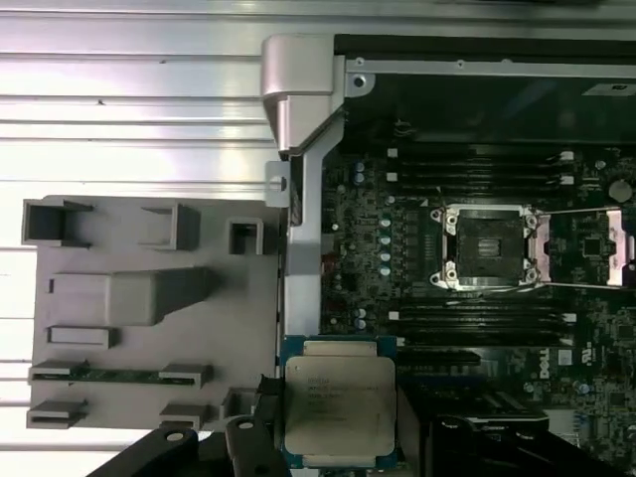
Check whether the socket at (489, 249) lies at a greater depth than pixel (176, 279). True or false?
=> True.
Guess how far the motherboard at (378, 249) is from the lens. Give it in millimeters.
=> 342 millimeters.
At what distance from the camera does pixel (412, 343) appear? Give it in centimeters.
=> 33.8 centimeters.
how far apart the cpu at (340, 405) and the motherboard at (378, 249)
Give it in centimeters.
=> 20.3 centimeters.
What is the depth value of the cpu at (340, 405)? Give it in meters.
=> 0.152 meters.
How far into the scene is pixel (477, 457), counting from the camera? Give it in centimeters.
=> 9.9 centimeters.
